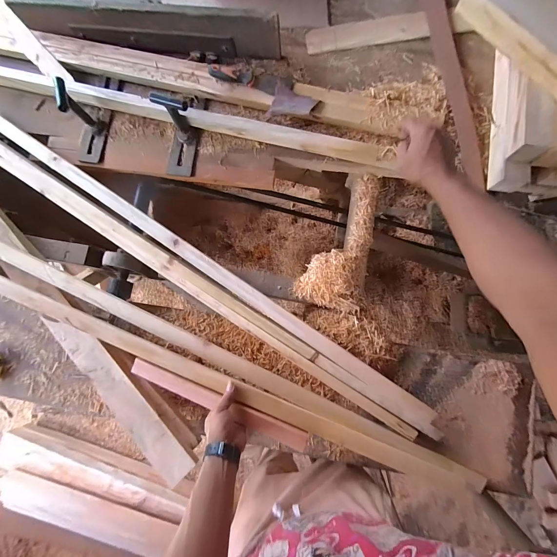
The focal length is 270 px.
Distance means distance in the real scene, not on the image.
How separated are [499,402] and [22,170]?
4.227ft

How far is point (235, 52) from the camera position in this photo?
69.1 cm

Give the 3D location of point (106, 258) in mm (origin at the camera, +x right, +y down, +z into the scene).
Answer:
(-419, -49, 670)

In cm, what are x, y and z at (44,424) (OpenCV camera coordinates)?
(-130.7, 81.6, 153.5)

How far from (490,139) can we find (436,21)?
12.54 inches

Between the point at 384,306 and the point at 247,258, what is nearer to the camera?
the point at 384,306

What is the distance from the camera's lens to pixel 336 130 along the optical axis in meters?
0.647

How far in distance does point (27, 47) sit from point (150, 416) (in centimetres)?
102.2

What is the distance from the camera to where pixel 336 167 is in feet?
2.115

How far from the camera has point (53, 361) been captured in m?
0.720

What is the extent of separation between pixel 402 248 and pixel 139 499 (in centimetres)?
160.3

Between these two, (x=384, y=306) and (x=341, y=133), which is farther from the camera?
(x=384, y=306)

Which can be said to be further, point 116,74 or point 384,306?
point 384,306

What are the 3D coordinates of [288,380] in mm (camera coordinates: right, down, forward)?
(25, 246, 660)

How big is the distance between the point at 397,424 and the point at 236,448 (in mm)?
357

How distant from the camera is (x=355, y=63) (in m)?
0.672

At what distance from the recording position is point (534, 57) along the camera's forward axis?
50.6 cm

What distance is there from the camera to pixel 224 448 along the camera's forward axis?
0.486m

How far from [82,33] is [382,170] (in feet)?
2.844

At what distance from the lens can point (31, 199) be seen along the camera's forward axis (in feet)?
2.944

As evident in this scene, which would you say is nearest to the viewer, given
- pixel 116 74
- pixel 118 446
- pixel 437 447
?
pixel 437 447

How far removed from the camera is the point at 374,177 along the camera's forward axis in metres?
0.656

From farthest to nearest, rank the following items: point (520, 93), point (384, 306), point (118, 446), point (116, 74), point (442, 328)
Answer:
point (118, 446) → point (442, 328) → point (384, 306) → point (116, 74) → point (520, 93)
